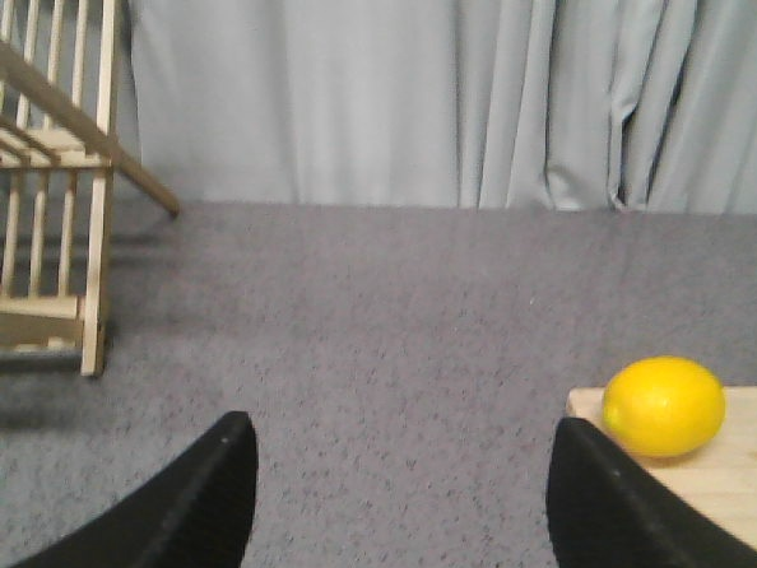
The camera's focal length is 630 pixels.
[request] How far must I translate sideways so my jaws align with the lemon?
[reply] Probably 16.9 centimetres right.
[request] Is the gripper going to be short of the lemon even after moving 20 centimetres in the direction it points? Answer yes or no.
[reply] Yes
